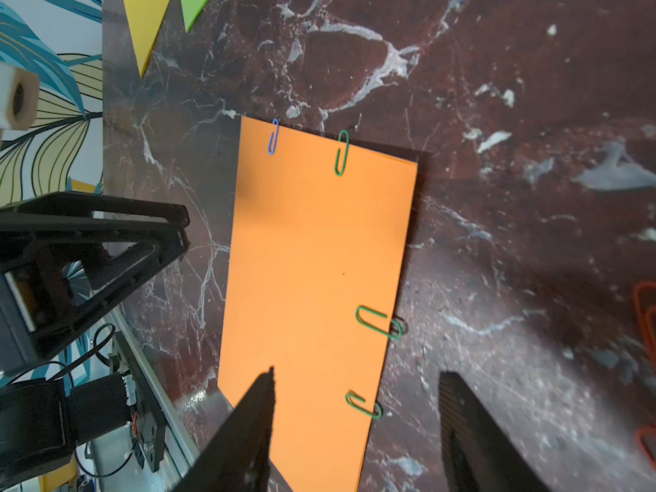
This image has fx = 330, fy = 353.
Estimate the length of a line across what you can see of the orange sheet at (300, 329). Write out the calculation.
Physical size: about 20.9 cm
Edge pixels: (279, 470), (330, 139)
Size in pixels = sqrt((330 - 279)^2 + (470 - 139)^2) = 335 px
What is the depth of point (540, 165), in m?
0.108
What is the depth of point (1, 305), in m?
0.142
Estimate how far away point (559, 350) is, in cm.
10.7
